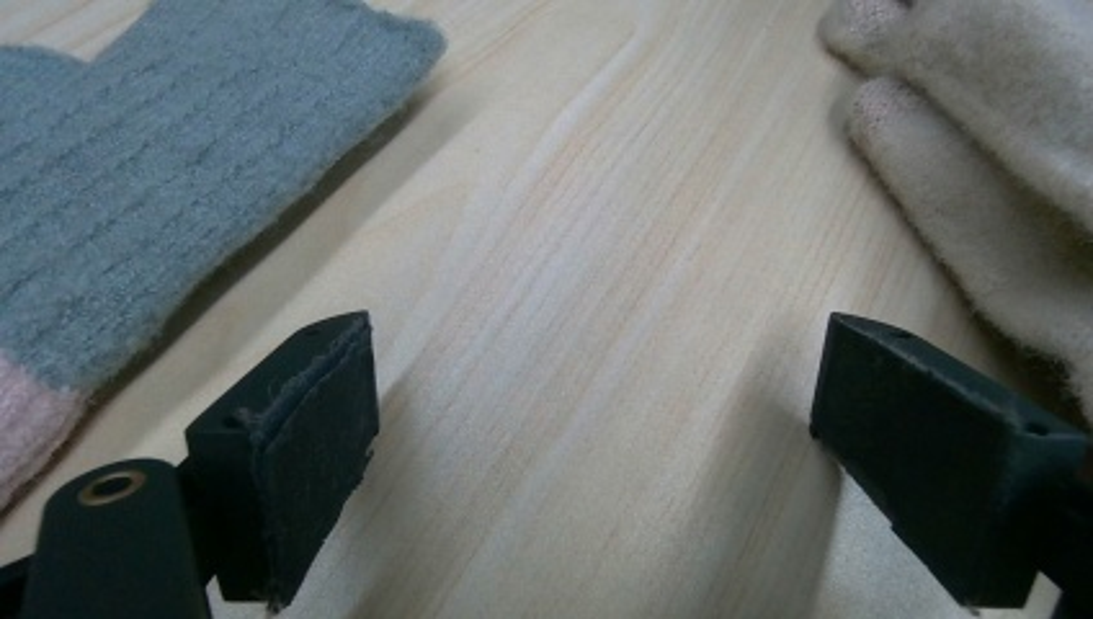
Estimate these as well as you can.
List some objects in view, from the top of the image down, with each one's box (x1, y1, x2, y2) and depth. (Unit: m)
1. beige fabric glove: [820, 0, 1093, 418], 0.116 m
2. blue knitted sock: [0, 0, 443, 508], 0.113 m

